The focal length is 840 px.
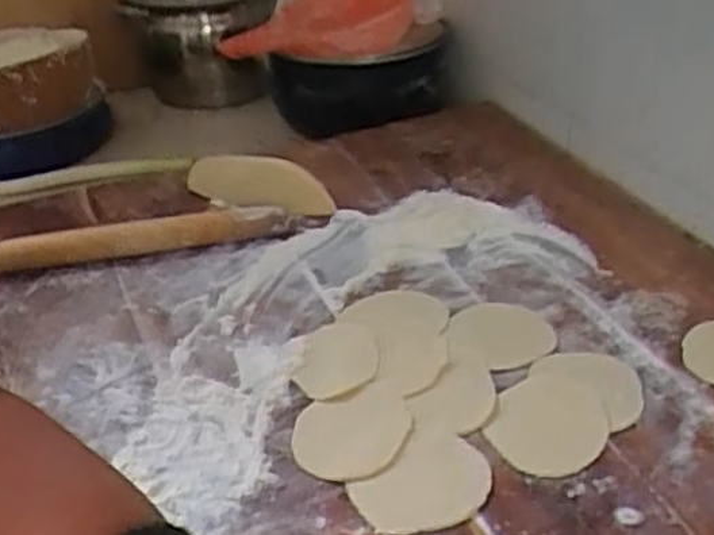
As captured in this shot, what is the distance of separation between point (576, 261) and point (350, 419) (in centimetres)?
24.7

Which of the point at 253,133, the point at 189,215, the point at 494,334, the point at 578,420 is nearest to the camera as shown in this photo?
the point at 578,420

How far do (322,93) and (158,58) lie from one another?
248mm

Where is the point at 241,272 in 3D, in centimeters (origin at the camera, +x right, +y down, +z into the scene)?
(-9.0, 0.4, 65.5)

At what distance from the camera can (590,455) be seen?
18.40 inches

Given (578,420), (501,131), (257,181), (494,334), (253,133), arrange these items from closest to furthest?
(578,420) → (494,334) → (257,181) → (501,131) → (253,133)

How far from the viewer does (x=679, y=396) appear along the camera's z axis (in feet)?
1.678

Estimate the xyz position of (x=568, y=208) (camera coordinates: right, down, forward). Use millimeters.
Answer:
(185, -51, 722)

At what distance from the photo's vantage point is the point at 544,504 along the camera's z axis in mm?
445

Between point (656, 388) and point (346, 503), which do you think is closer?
point (346, 503)

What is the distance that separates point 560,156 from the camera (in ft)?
2.546

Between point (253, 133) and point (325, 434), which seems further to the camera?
point (253, 133)

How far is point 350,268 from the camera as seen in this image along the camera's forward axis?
0.663 metres

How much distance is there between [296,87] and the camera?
0.967m

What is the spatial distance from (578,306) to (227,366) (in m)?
0.252

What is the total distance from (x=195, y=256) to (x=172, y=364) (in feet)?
0.436

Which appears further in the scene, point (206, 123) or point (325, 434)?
point (206, 123)

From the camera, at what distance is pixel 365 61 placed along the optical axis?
0.943m

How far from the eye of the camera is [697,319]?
579 mm

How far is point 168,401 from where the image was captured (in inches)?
20.97

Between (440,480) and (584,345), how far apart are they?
162 millimetres

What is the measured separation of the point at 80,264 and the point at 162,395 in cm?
18.0

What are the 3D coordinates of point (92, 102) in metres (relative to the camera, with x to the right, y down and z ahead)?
(-0.298, -0.187, 0.964)
